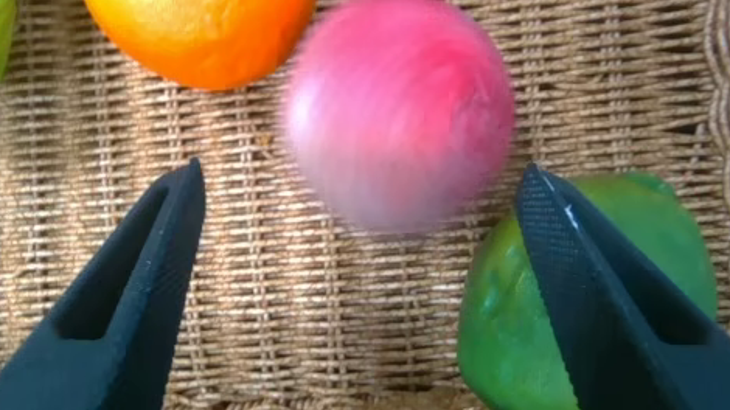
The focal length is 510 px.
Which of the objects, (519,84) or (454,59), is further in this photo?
(519,84)

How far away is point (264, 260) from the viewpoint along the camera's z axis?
0.195 meters

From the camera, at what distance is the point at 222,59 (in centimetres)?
14.6

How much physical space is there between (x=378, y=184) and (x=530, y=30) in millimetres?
102

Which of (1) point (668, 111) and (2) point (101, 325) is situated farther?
(1) point (668, 111)

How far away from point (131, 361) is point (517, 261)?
10.7 centimetres

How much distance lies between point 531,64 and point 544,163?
38 millimetres

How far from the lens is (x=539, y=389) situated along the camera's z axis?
14.5 cm

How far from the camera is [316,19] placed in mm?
192

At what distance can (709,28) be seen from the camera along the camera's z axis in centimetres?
19.7

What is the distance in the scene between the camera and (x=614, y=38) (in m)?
0.201

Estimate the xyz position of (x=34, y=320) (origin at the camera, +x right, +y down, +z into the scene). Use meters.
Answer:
(-0.133, 0.047, 0.192)

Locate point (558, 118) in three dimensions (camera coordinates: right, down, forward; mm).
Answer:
(74, -33, 200)

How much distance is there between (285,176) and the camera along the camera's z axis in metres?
0.196

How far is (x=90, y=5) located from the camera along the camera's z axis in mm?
138

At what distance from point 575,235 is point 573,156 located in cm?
10.0

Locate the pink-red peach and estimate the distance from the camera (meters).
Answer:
(401, 106), 0.137 meters

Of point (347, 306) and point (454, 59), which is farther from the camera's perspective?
point (347, 306)
